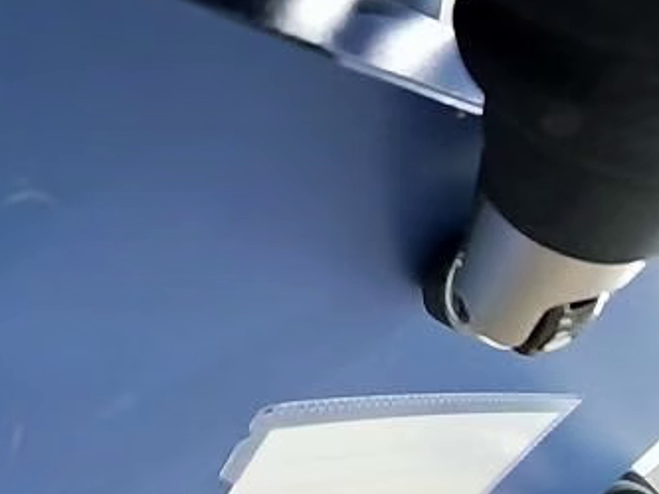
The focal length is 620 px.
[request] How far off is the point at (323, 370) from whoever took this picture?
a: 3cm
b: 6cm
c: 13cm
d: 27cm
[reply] c
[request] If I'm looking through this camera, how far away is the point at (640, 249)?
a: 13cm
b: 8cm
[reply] b
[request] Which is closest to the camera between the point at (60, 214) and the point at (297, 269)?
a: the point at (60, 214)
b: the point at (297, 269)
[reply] a
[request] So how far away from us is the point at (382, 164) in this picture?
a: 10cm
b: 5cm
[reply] a
